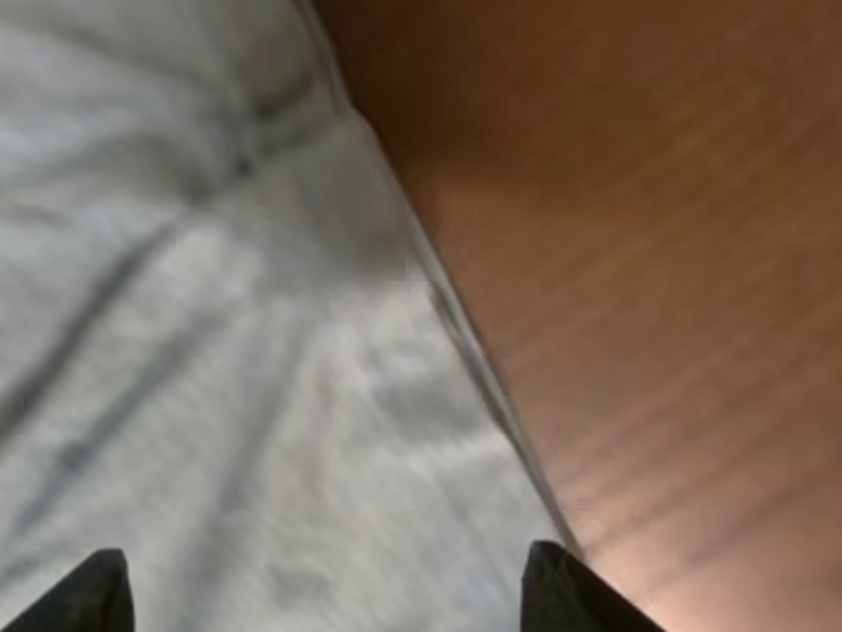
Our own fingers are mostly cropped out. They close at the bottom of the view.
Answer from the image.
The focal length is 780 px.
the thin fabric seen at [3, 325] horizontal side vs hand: Left
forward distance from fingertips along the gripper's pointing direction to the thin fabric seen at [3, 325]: 8.5 cm
